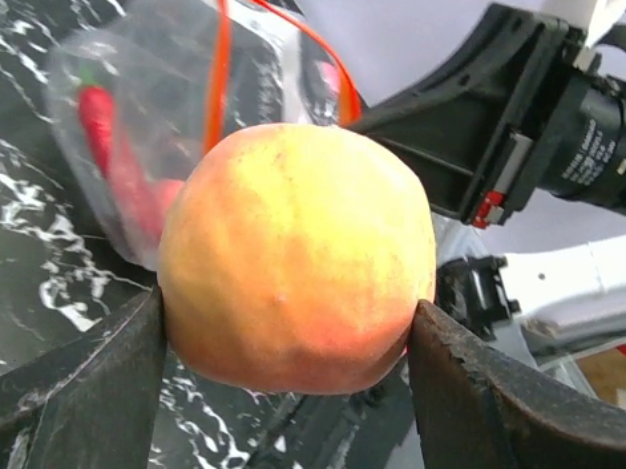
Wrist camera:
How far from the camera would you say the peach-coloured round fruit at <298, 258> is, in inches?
About 4.8 inches

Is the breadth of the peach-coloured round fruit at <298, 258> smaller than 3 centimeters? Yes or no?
No

